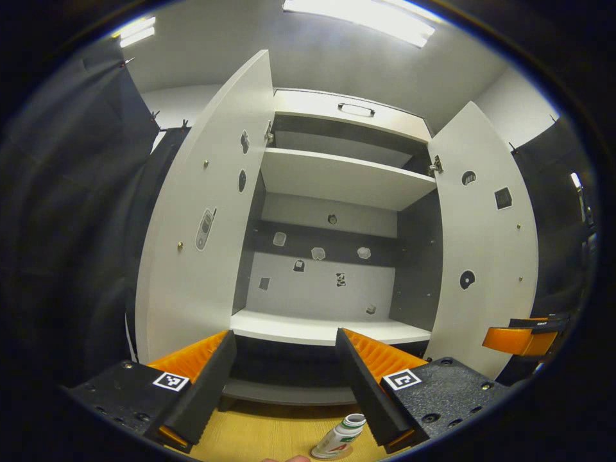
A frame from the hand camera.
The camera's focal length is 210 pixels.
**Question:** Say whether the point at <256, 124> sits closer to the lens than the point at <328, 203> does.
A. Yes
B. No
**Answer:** A.

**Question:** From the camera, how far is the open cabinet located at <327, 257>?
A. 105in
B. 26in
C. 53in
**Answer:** B.

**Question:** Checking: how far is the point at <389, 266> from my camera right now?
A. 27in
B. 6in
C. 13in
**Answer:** A.

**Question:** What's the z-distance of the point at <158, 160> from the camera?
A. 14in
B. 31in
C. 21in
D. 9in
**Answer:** B.

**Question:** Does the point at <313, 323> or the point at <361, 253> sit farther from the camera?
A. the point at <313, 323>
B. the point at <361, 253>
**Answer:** B.

